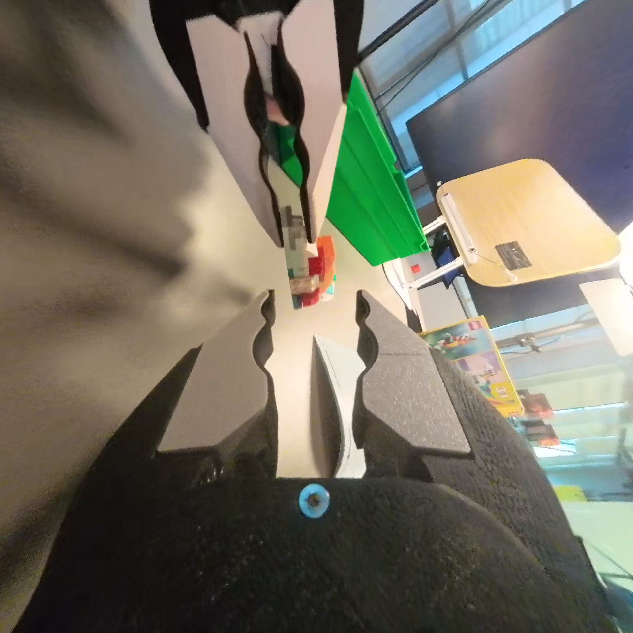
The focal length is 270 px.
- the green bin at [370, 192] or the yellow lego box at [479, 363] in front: the green bin
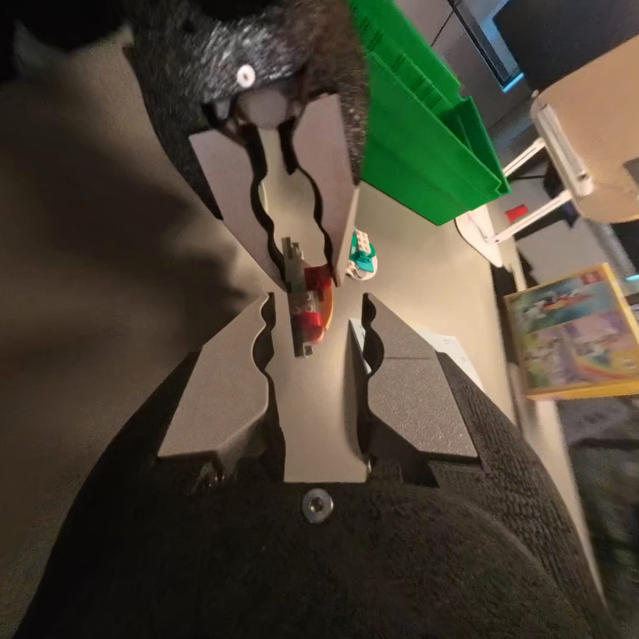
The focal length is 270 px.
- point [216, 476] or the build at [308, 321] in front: point [216, 476]
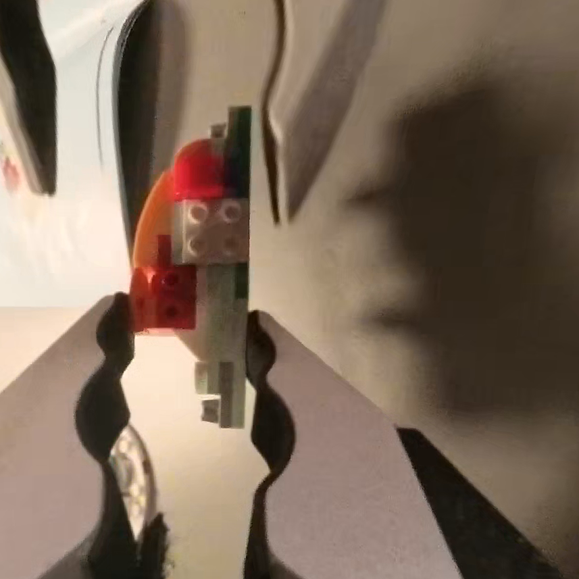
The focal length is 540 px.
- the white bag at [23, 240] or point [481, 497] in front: point [481, 497]
